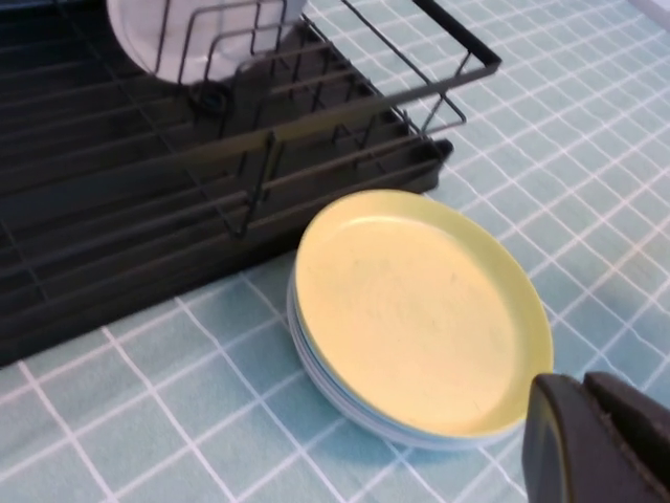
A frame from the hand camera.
Is a light blue plate in the frame? Yes.
Let me know the depth of pixel (x=375, y=484). Answer in a sentence. The z-distance from the camera to pixel (x=375, y=484) is 36.3 cm.
Which of these two is further from the camera: pixel (x=613, y=436), pixel (x=374, y=301)? Answer in a sentence. Between pixel (x=613, y=436) and pixel (x=374, y=301), the object deeper in the scene is pixel (x=374, y=301).
